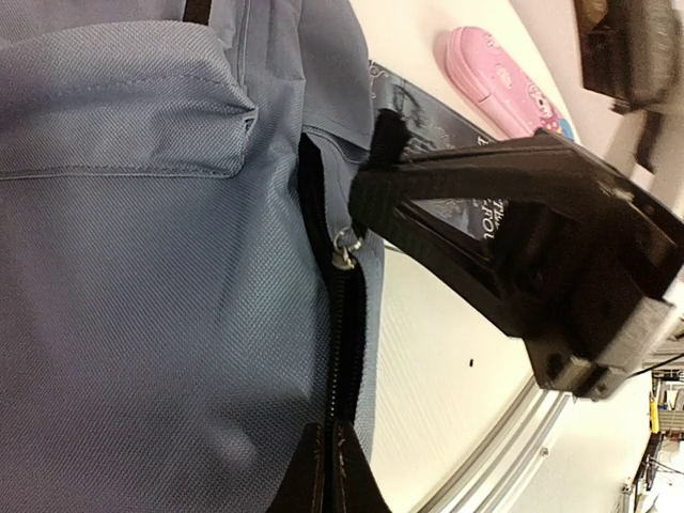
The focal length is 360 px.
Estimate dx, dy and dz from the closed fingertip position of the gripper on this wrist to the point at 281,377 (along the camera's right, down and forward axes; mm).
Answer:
(-20, -3, 38)

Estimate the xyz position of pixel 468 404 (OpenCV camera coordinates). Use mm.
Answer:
(117, 133, 280)

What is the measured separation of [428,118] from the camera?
11.14 inches

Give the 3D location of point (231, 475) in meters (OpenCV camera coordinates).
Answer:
(-0.039, 0.086, 0.118)

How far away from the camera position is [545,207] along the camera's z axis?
10.0 cm

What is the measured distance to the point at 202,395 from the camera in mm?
122

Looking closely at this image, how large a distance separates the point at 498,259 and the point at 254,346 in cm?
9.5

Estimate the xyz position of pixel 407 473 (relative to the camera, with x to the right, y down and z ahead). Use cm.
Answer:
(5.7, 17.1, 23.9)

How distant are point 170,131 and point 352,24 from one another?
127mm

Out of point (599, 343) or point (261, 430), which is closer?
point (599, 343)

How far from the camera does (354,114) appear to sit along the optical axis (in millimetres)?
178

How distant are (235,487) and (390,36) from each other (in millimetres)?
360

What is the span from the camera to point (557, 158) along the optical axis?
9.7cm

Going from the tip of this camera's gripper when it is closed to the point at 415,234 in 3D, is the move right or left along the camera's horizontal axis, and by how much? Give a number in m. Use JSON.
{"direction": "right", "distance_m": 0.027}

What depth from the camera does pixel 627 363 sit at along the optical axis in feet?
0.264

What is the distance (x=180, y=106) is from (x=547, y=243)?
0.472ft

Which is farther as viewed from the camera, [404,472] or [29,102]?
[404,472]

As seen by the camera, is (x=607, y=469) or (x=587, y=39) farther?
(x=607, y=469)

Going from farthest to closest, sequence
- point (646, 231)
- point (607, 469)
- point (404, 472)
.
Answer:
point (607, 469) > point (404, 472) > point (646, 231)

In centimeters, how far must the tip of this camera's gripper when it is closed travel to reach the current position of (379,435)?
16.2

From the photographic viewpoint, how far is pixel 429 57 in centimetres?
32.6

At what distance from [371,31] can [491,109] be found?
0.145 meters

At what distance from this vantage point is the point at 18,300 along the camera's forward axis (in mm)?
104

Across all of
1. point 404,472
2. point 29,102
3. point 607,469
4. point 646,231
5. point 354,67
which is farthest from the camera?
point 607,469

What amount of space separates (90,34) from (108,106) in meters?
0.031

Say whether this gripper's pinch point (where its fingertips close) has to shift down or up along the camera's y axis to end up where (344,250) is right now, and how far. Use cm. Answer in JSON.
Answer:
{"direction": "up", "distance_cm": 5.2}

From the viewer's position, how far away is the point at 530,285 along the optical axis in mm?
108
